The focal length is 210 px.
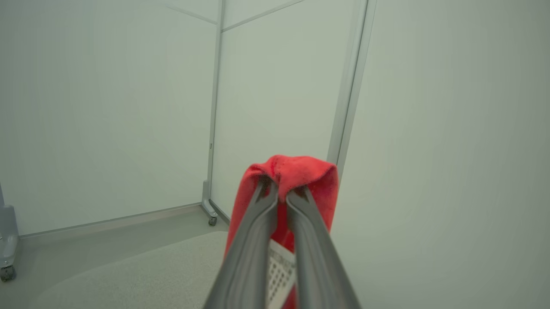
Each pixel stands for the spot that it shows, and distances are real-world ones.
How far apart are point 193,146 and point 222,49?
1.837ft

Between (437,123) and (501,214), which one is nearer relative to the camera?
(501,214)

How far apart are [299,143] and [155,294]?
58.1cm

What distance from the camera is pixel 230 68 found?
1102 millimetres

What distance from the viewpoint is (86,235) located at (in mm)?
890

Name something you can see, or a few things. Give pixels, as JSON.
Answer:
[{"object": "garment", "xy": [292, 171]}]

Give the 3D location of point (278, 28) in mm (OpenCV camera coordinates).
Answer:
(15, -495, 831)

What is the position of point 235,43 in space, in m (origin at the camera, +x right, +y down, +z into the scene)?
(-0.196, -0.555, 1.062)

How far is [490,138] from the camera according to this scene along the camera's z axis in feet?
1.303

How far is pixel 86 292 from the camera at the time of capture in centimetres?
40.0

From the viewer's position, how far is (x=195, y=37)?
1034 millimetres

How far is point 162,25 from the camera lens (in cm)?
92.2

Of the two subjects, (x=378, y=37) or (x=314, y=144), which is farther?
(x=314, y=144)

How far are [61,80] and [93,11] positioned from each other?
10.97 inches

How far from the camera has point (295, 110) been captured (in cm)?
78.1

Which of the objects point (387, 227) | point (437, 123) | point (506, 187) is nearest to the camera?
point (506, 187)

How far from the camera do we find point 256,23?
0.934m

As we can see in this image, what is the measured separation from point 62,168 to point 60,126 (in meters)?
0.168
